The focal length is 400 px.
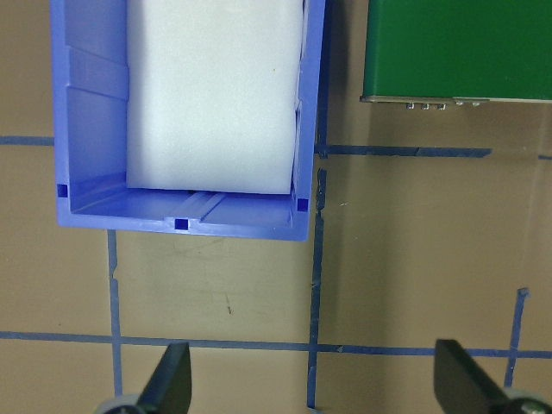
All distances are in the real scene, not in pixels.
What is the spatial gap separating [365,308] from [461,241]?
0.135 metres

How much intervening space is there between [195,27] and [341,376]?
1.410 feet

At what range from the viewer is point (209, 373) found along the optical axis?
0.498m

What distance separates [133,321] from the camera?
490mm

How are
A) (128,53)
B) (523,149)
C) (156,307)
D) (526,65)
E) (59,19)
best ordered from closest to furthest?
(59,19), (526,65), (128,53), (523,149), (156,307)

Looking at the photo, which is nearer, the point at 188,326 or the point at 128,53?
the point at 128,53

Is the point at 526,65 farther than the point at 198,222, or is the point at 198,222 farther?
the point at 526,65

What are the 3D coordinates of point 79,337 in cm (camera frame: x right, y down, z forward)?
(-24.9, 16.3, 49.7)

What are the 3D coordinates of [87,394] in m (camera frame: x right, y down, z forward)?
(-0.247, 0.241, 0.511)

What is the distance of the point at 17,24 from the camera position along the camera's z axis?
432 mm

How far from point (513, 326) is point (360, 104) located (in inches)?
12.53

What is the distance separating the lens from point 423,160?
441 mm

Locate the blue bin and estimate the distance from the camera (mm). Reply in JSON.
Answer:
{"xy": [182, 222], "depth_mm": 319}

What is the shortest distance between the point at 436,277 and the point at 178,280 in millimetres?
304

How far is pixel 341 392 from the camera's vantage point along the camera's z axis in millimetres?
495

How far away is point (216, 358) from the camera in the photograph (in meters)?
0.494

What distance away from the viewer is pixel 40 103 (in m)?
0.446

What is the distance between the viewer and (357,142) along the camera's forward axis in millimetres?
440
